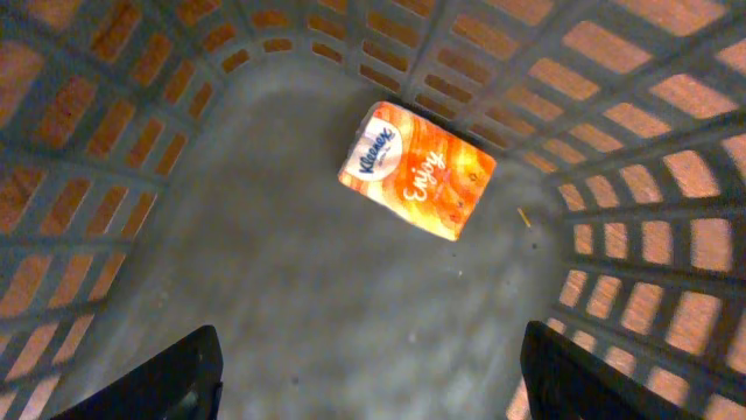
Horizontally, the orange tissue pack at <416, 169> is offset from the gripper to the right.
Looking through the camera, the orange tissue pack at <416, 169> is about 10.1 inches away.
